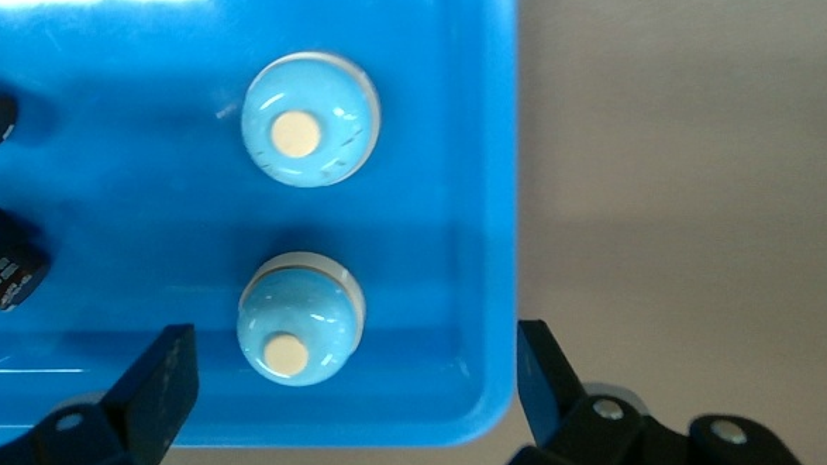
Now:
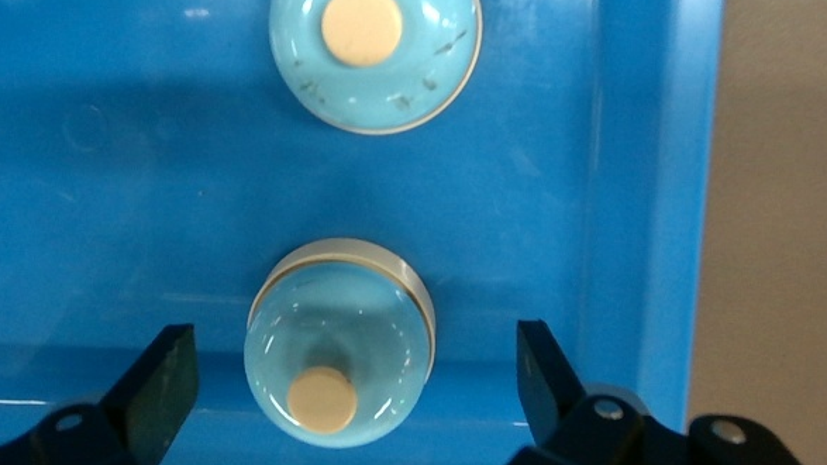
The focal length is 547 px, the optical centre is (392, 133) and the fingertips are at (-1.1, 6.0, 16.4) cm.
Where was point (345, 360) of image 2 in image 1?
[301, 330]
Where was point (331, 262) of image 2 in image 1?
[292, 268]
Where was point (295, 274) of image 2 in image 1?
[268, 276]
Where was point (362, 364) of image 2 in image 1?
[311, 332]
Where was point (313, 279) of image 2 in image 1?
[280, 280]
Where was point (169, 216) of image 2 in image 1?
[181, 239]
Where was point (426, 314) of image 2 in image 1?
[354, 299]
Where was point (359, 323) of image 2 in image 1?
[309, 308]
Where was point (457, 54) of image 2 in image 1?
[357, 143]
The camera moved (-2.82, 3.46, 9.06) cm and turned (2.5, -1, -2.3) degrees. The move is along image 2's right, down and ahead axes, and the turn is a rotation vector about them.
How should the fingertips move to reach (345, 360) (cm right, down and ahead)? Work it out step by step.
In image 1: (301, 330)
Lens distortion: small
Without the rotation = (301, 330) rotated by (-2.5, 1, 2.3) degrees = (301, 353)
Disparity in x = 301 − 345 = -44 px
Pixels from centre = 301 − 392 = -91 px
Depth = (focal length × move right − pixels from centre × move ahead) ÷ disparity = (547 × (-2.82) − (-91) × 9.06) ÷ (-44) = (-1542.54 − (-824.46)) ÷ (-44) = -718.08 ÷ (-44) = 16.3 cm
Right of the camera = (x − centre x) × depth ÷ focal length = (345 − 392) × 16.3 ÷ 547 = -1.4 cm
Down from the camera = (y − centre y) × depth ÷ focal length = (360 − 133) × 16.3 ÷ 547 = 6.8 cm
Offset = (right, down, depth) − fingertips = (-1.4, 6.8, 16.3) − (-1.1, 6.0, 16.4) = (-0.3, 0.8, -0.1) cm
If I closed now, would that point be between the fingertips? yes
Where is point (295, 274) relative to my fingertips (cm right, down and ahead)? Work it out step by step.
In image 1: (268, 276)
Lens distortion: small
Without the rotation = (268, 276) rotated by (-2.5, 1, 2.3) degrees = (270, 296)
Disparity in x = 270 − 295 = -25 px
Pixels from centre = 270 − 392 = -122 px
Depth = (focal length × move right − pixels from centre × move ahead) ÷ disparity = (547 × (-2.82) − (-122) × 9.06) ÷ (-25) = (-1542.54 − (-1105.32)) ÷ (-25) = -437.22 ÷ (-25) = 17.5 cm
Right of the camera = (x − centre x) × depth ÷ focal length = (295 − 392) × 17.5 ÷ 547 = -3.1 cm
Down from the camera = (y − centre y) × depth ÷ focal length = (274 − 133) × 17.5 ÷ 547 = 4.5 cm
Offset = (right, down, depth) − fingertips = (-3.1, 4.5, 17.5) − (-1.1, 6.0, 16.4) = (-2.0, -1.5, 1.1) cm
If I closed now, would that point be between the fingertips? maybe
